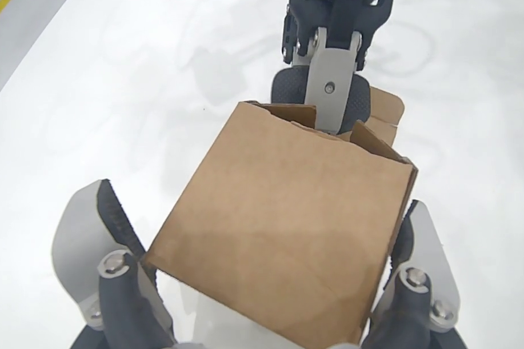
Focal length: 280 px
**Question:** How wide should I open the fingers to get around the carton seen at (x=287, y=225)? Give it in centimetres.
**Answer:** Looks like 8.0cm.

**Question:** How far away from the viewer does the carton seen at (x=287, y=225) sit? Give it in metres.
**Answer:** Depth: 0.101m.

